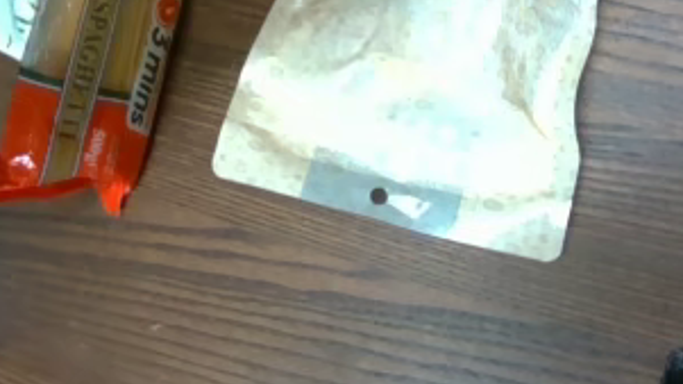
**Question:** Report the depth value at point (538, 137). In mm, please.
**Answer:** Roughly 315 mm

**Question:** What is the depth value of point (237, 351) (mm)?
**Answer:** Roughly 389 mm

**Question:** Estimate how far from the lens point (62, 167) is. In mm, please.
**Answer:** Roughly 353 mm

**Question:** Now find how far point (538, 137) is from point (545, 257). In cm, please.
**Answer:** Roughly 5.1 cm

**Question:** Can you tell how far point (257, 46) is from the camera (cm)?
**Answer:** Roughly 35.0 cm

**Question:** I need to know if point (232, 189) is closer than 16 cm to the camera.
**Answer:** No

